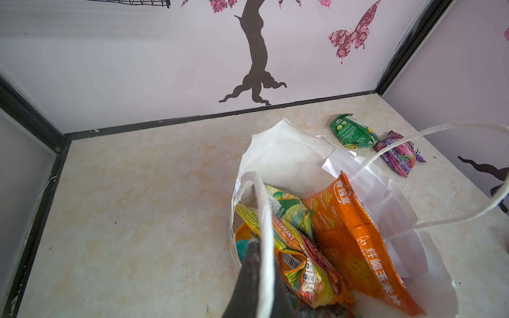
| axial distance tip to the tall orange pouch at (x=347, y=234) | 8.4 cm |
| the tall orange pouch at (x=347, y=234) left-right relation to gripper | Right |
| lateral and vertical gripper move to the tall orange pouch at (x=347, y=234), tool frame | Right: 10.8 cm, down: 8.7 cm |
